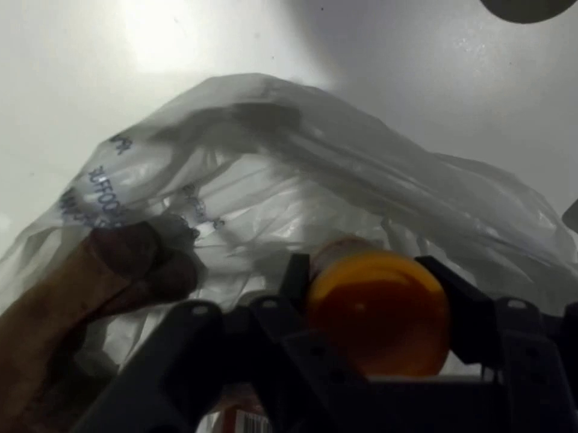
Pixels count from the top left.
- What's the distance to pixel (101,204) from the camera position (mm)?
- approx. 148mm
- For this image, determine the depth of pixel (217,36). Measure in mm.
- approx. 193mm
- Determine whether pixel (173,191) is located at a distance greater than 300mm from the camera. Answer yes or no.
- no
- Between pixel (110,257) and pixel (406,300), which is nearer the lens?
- pixel (406,300)
